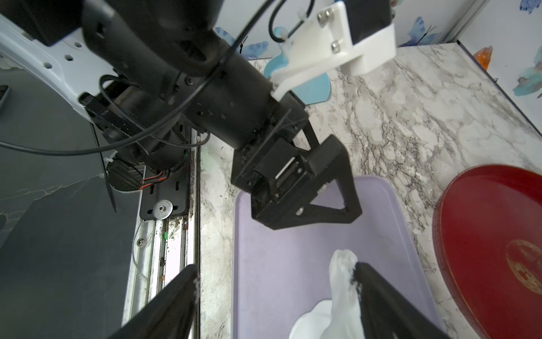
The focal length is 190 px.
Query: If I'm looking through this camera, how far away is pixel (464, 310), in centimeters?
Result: 25.4 centimeters
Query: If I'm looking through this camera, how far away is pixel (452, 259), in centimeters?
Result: 28.8 centimeters
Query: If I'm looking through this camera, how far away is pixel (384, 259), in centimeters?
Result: 28.5 centimeters
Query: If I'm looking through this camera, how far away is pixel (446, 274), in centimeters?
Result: 27.1 centimeters
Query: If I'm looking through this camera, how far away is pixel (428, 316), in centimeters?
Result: 25.6 centimeters
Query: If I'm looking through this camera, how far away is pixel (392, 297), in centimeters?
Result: 7.0 centimeters
